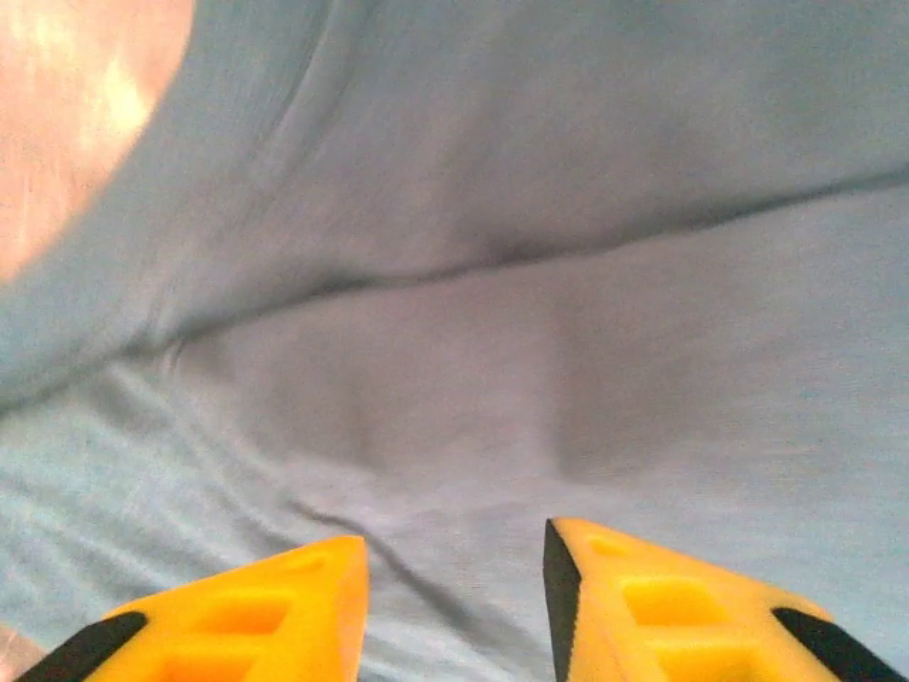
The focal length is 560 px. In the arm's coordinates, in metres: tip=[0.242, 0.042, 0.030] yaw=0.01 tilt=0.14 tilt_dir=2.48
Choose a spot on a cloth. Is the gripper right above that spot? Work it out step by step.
Cloth: pixel (431, 277)
Where the gripper would land: (467, 471)
Error right in the picture ≈ -0.007 m
Error up in the picture ≈ 0.041 m
Picture right, in the arm's axes = (cos(yaw), sin(yaw)) = (cos(0.01), sin(0.01)) = (1.000, 0.010)
Picture up, in the arm's axes = (-sin(yaw), cos(yaw)) = (-0.010, 1.000)
Move = error right * picture right + error up * picture up = -0.007 * (1.000, 0.010) + 0.041 * (-0.010, 1.000) = (-0.007, 0.041) m
New position = tip + move = (0.242, 0.042) + (-0.007, 0.041) = (0.235, 0.083) m
Length of the move = sqrt((-0.007)^2 + 0.041^2) = 0.042 m
Lined up (within 0.02 m)? 0.042 >= 0.02, so no
